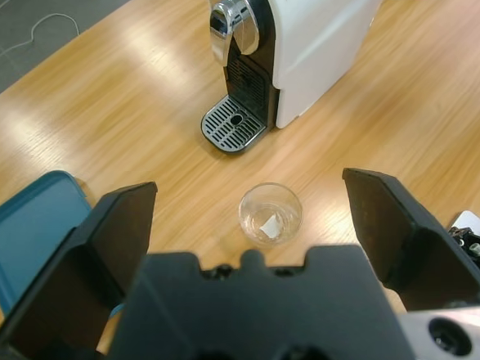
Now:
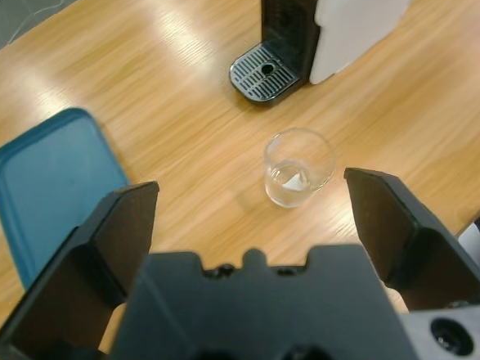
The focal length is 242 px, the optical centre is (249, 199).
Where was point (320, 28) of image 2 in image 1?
[278, 90]
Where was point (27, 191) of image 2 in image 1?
[17, 257]
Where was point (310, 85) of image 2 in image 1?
[277, 129]
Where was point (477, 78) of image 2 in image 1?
[430, 106]
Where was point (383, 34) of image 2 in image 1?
[340, 75]
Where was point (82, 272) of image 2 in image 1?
on the gripper
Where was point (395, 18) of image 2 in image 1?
[349, 60]
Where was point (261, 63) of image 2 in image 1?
[230, 114]
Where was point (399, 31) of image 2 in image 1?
[355, 69]
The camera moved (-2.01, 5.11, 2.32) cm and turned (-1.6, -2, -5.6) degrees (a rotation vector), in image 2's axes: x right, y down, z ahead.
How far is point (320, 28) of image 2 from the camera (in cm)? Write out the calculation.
Match in image 1: (278, 90)
Lens distortion: small
With the camera's turn undone = (278, 90) rotated by (1.6, 2, 5.6) degrees = (298, 85)
Shift in y = 85 - 28 = 57 px
Pixels from centre = 85 - 199 = -114 px
Depth = (focal length * move down - pixels from centre * move ahead) / shift = (242 * 5.11 - (-114) * 2.32) / 57 = (1236.62 - (-264.48)) / 57 = 1501.1 / 57 = 26.3 cm
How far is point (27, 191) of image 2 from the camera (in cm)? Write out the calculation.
Match in image 1: (17, 257)
Lens distortion: too large to triangulate
Depth by eye ~ 33.4 cm
